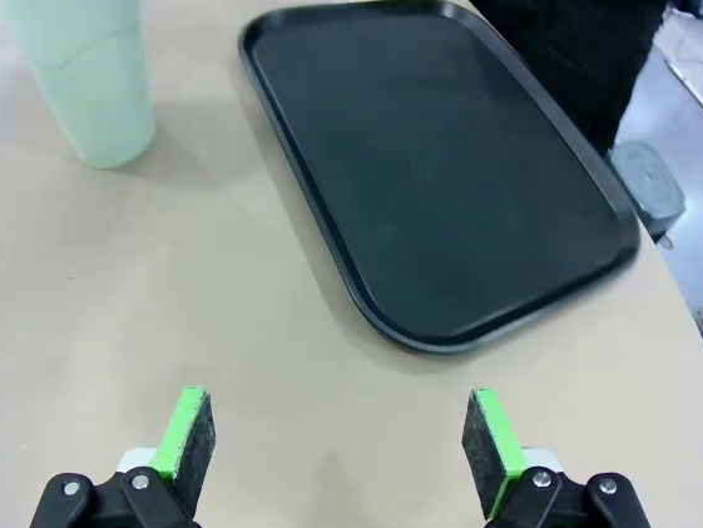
how far away is the surface at (268, 30) from the surface at (589, 435) Answer: 42.7 centimeters
Tell me the distance from the camera to the surface at (669, 94). Answer: 209.1 centimeters
Say which is more distant from the camera: the surface at (268, 30) or the surface at (362, 227). Answer: the surface at (268, 30)
farther from camera: the surface at (698, 242) or the surface at (0, 393)? Answer: the surface at (698, 242)
What's the 3D distance the surface at (362, 227) to the surface at (669, 94)? Answer: 279.2 centimeters
Estimate the distance from the camera to the surface at (450, 302). Answer: 28.5 centimeters
From this vantage point, how far off is the surface at (589, 435)? Answer: 26.0 centimeters
Please estimate how far the surface at (0, 393) lies from the surface at (450, 302). Answer: 29.8 centimeters
